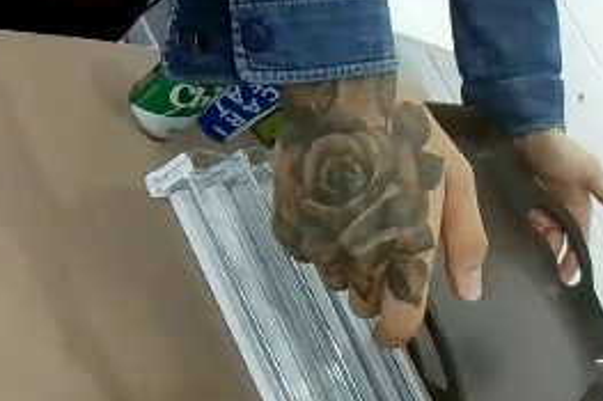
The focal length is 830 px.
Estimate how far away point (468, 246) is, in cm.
46.2
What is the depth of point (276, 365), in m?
0.62
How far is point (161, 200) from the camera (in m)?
0.61
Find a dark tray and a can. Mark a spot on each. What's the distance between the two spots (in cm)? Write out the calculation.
Dark tray: pixel (523, 367), depth ≈ 61.9 cm
Can: pixel (152, 108), depth ≈ 62.6 cm
Offset across the image ≈ 35.1 cm
Depth offset = 62.6 - 61.9 = 0.7 cm
Distance = √(offset across the image² + depth offset²) = √(35.1² + 0.7²) = 35.1 cm
